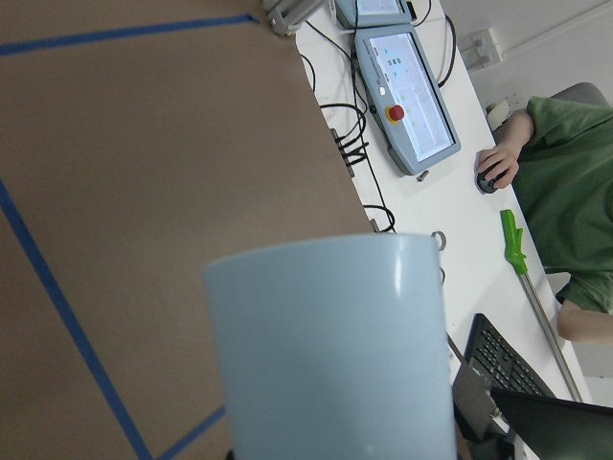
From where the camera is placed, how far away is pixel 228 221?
49.3 centimetres

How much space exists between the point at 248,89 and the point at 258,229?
17.5 cm

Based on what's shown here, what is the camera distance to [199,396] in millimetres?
436

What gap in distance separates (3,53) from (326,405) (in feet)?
1.422

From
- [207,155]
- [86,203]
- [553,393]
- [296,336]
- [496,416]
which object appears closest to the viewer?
[296,336]

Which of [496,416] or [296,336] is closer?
[296,336]

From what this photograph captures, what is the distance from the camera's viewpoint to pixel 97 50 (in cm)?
43.4

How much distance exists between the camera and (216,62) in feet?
1.714

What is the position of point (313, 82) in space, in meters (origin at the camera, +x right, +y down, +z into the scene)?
(0.010, -0.254, 0.772)

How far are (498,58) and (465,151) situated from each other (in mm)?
1452

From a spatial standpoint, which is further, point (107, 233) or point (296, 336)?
point (107, 233)

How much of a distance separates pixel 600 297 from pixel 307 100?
40.48 inches

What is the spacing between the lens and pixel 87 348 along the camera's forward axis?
0.380m

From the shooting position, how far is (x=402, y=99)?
88.4 cm

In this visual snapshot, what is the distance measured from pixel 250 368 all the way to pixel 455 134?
971mm

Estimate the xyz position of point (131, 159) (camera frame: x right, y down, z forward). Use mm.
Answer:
(-173, -68, 436)

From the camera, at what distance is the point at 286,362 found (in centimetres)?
9.9

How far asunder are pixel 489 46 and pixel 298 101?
78.77 inches

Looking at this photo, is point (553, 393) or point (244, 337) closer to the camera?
point (244, 337)

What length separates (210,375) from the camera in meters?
0.447

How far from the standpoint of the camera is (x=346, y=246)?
0.100 meters

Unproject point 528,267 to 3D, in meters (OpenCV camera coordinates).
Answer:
(0.573, 0.102, 1.150)

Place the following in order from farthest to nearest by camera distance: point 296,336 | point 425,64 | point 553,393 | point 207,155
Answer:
1. point 553,393
2. point 425,64
3. point 207,155
4. point 296,336
